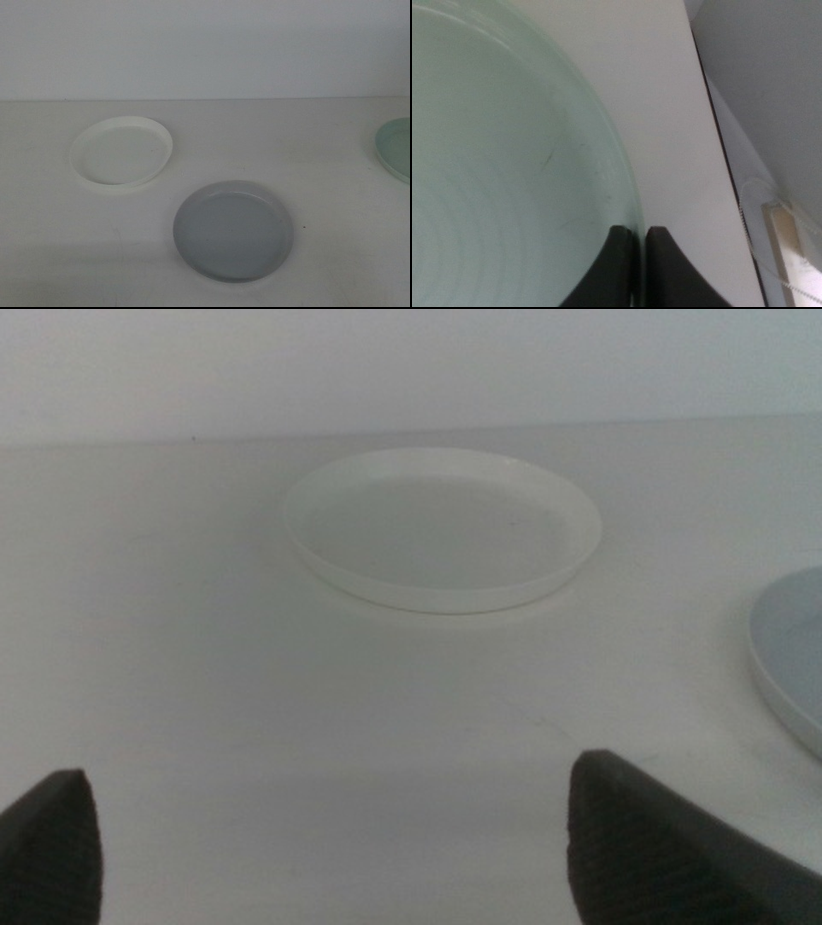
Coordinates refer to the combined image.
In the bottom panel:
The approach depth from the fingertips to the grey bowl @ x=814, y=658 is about 229 mm.
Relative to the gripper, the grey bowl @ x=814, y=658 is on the right.
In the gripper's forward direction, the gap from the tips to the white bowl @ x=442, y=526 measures 368 mm.
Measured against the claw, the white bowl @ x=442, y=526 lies right.
